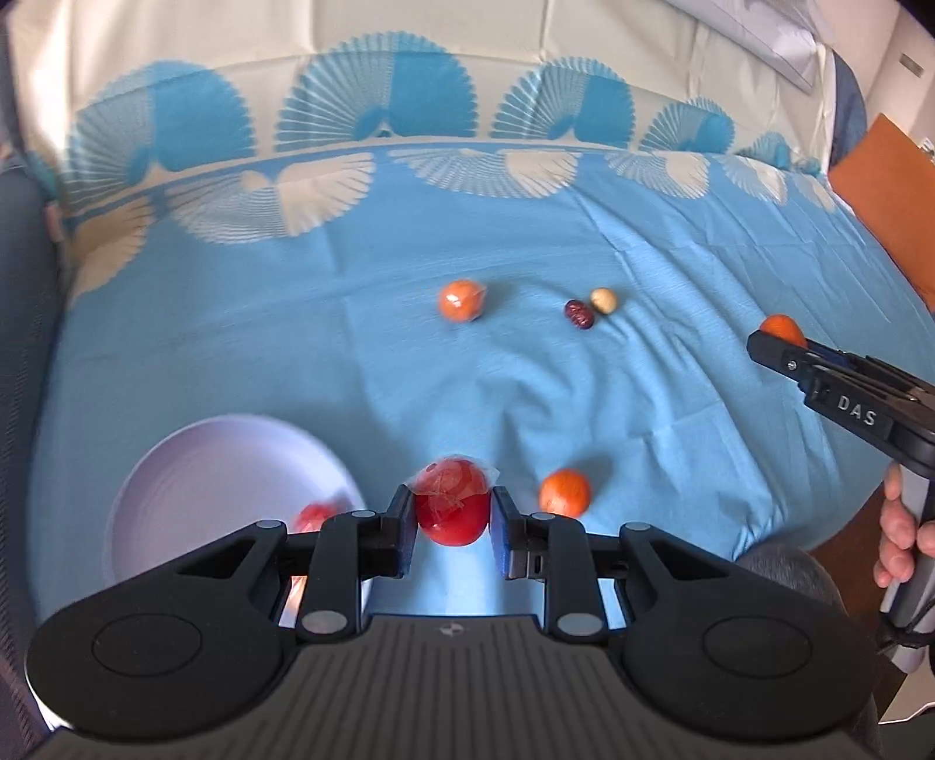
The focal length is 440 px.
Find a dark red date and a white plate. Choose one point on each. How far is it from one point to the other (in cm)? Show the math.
Dark red date: pixel (579, 314), depth ≈ 38.5 cm
White plate: pixel (193, 468), depth ≈ 27.1 cm
Gap across the image ≈ 32.9 cm
Depth gap = 38.5 - 27.1 = 11.4 cm
Total distance = sqrt(gap across the image^2 + depth gap^2) = sqrt(32.9^2 + 11.4^2) = 34.8 cm
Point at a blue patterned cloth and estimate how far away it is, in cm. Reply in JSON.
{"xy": [409, 363], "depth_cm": 35.4}
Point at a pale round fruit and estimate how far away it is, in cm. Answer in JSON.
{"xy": [603, 300], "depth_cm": 39.8}
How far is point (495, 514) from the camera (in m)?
0.13
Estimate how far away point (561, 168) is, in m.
0.54
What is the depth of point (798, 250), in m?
0.55
